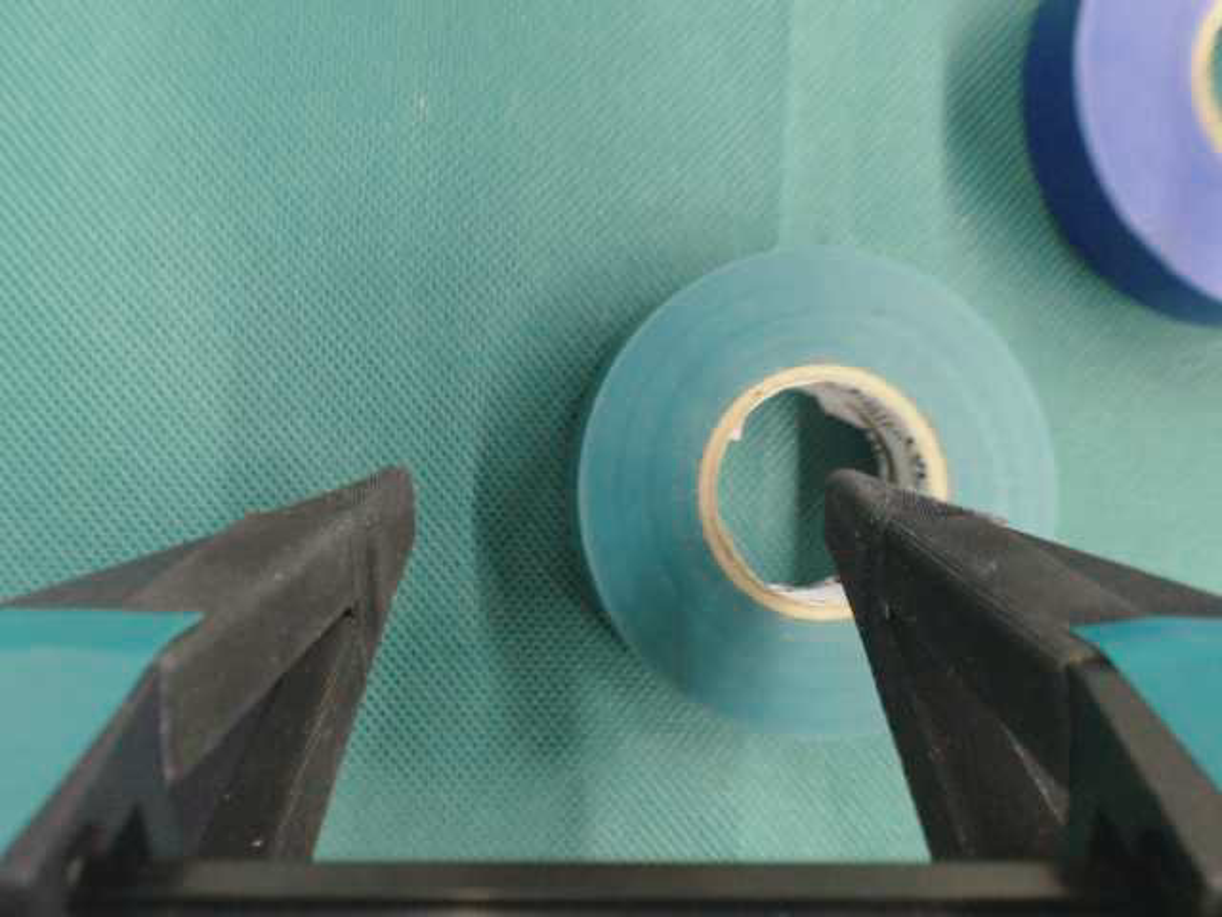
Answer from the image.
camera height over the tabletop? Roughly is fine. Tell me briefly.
The lens's height over the tabletop is 18 centimetres.
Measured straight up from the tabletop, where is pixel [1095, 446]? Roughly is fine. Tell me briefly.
Measured up from the tabletop, pixel [1095, 446] is at 0 centimetres.
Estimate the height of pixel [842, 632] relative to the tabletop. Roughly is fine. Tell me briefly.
Pixel [842, 632] is 2 centimetres above the tabletop.
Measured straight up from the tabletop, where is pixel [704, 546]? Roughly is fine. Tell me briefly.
Measured up from the tabletop, pixel [704, 546] is at 2 centimetres.
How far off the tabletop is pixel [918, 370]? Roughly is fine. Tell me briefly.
Pixel [918, 370] is 2 centimetres above the tabletop.
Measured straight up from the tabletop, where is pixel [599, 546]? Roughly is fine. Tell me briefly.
Relative to the tabletop, the height of pixel [599, 546] is 2 centimetres.
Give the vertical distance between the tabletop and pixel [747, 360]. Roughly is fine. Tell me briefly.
Relative to the tabletop, the height of pixel [747, 360] is 2 centimetres.
